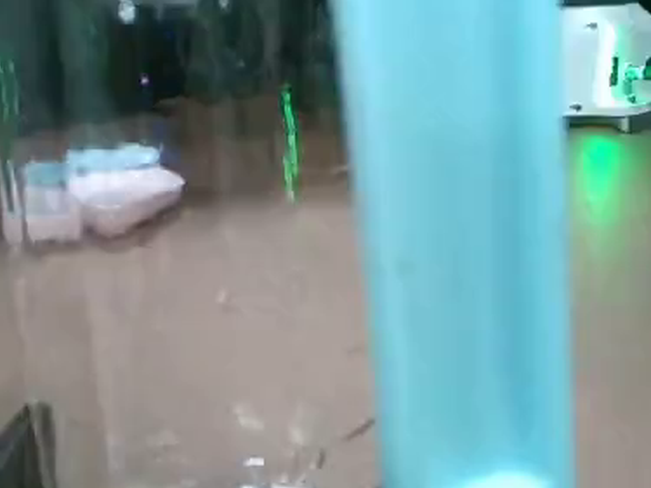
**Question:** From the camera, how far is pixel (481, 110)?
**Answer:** 7.4 cm.

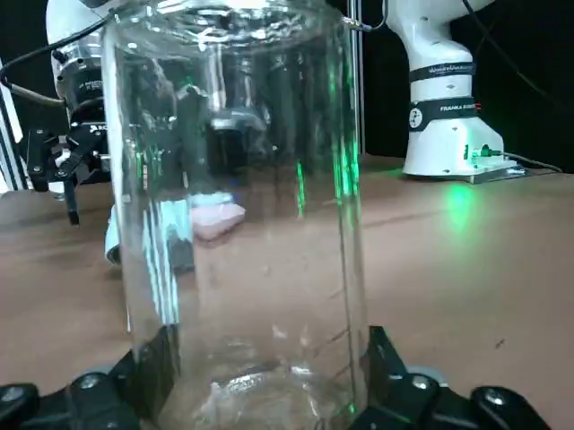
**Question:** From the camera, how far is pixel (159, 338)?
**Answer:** 11.2 cm.

